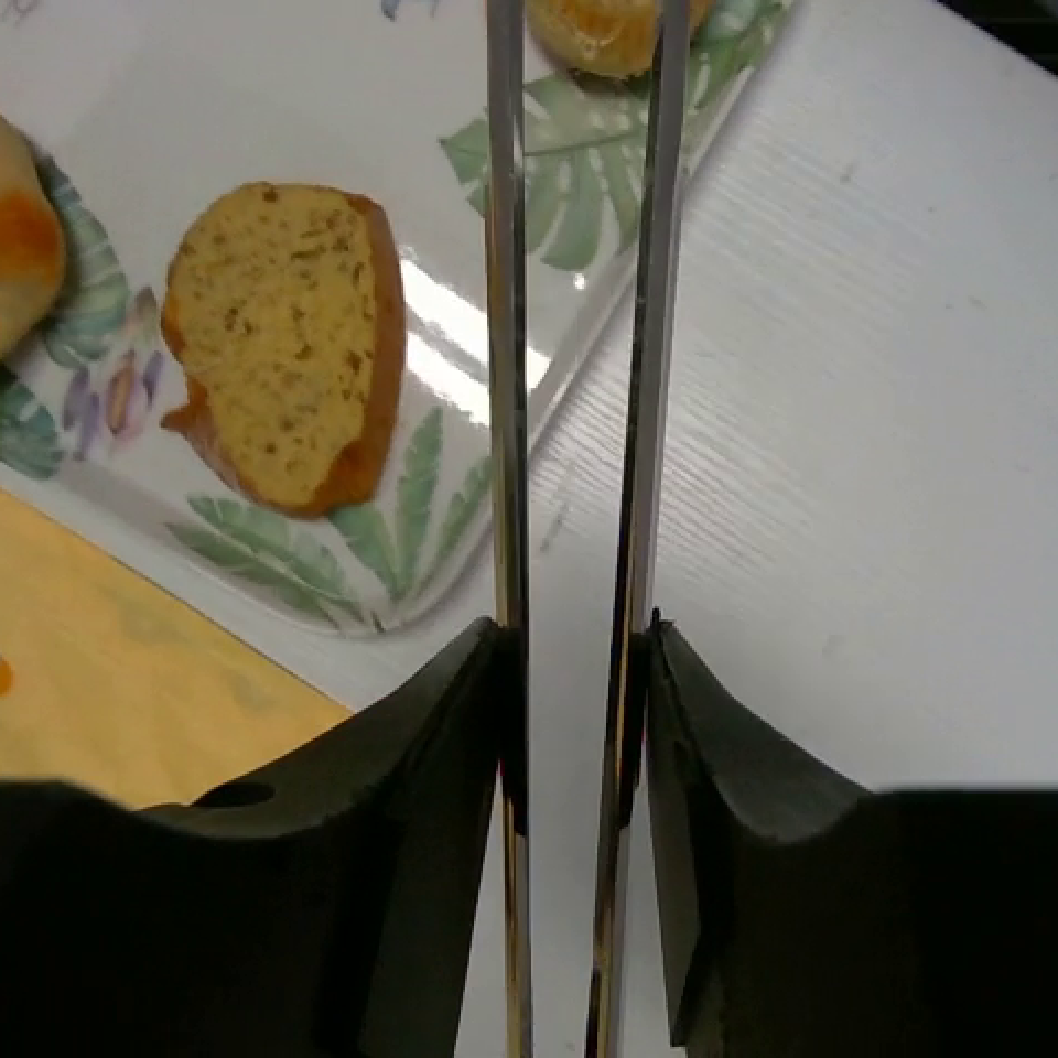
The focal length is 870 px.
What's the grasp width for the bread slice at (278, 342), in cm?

7.2

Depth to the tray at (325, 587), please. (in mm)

300

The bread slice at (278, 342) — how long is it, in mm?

104

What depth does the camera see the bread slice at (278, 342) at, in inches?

10.8

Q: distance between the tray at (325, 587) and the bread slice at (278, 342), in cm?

8.4

